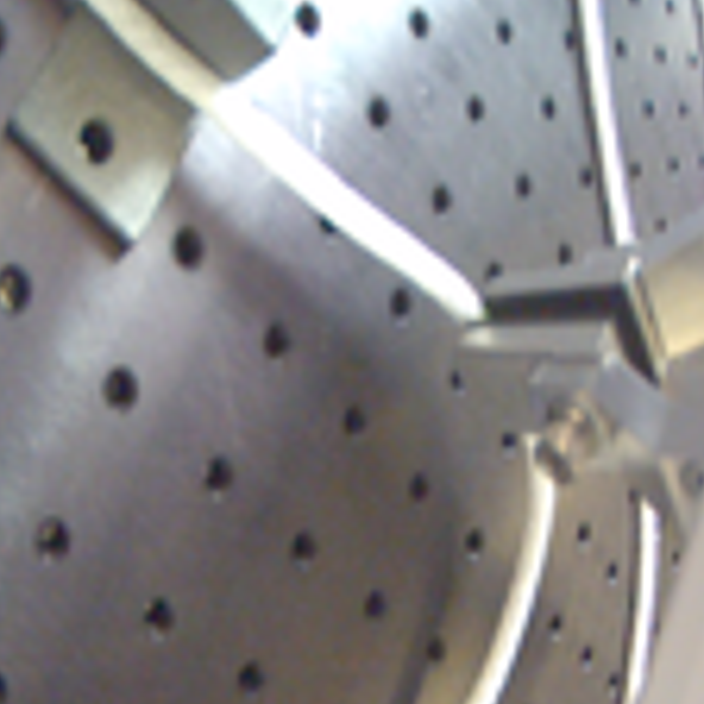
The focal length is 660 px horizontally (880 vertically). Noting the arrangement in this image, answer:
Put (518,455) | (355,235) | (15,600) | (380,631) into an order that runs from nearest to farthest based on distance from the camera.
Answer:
(15,600) < (355,235) < (380,631) < (518,455)

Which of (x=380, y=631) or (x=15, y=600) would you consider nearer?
(x=15, y=600)

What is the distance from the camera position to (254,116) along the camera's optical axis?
0.120 m

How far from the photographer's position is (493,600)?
0.601ft

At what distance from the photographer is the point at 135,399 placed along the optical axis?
0.396 ft

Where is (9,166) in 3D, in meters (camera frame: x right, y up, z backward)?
(-0.060, 0.025, -0.104)

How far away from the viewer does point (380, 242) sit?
0.136 m

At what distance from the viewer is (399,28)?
0.516 feet

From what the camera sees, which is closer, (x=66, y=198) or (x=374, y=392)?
(x=66, y=198)

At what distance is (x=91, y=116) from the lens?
11.0 centimetres

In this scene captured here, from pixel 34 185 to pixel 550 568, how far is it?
169 millimetres

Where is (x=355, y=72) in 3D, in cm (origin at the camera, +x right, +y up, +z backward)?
(0.1, 4.9, -14.9)

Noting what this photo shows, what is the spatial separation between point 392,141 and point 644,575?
164 mm

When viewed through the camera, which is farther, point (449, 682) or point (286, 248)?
point (449, 682)

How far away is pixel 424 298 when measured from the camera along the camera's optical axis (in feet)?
0.535

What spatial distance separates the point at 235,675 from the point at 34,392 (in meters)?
0.062

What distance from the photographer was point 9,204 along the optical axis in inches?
4.11

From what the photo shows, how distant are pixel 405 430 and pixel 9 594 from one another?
9.5 cm

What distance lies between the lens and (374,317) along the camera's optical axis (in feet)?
0.505

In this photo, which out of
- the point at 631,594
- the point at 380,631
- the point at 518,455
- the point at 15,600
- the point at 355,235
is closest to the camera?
the point at 15,600

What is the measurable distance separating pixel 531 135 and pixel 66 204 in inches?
5.28

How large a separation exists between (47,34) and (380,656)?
0.423ft

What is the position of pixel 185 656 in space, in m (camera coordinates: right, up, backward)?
(-0.034, -0.047, -0.127)
